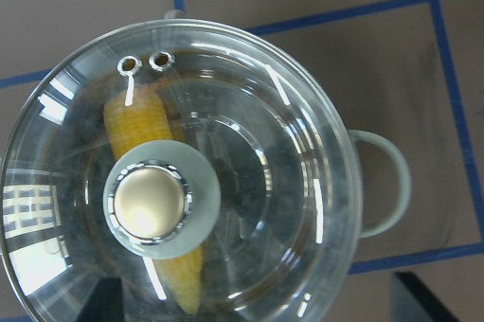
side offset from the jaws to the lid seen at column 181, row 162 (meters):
0.03 to the left
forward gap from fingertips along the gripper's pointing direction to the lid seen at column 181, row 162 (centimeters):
9
